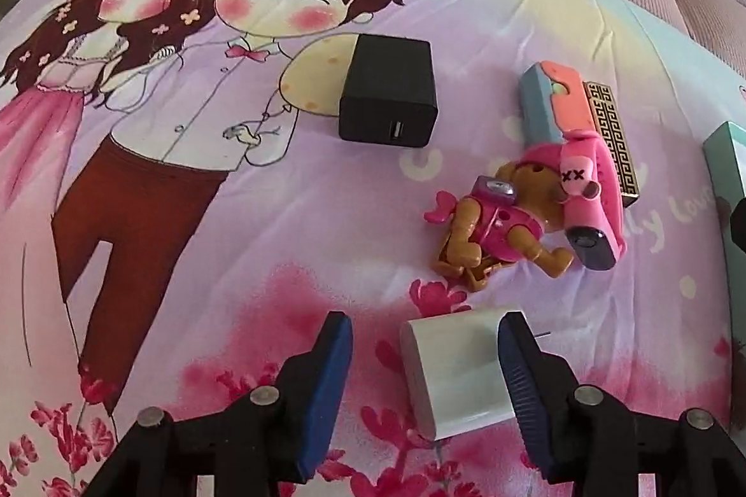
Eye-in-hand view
<question>Within the camera frame, is the black charger seen at (388,97) situated up or down from the white plug charger seen at (456,373)?</question>
<answer>up</answer>
<question>which direction does the black charger seen at (388,97) need to be dragged to reach the brown toy dog, right or left?</question>
<answer>right</answer>
<question>Given that the white plug charger seen at (456,373) won't move, must the pink watch go left or right to reach it?</question>
<answer>left</answer>
<question>Tell me if the black charger seen at (388,97) is up or down from the brown toy dog in this photo.</question>
<answer>up</answer>
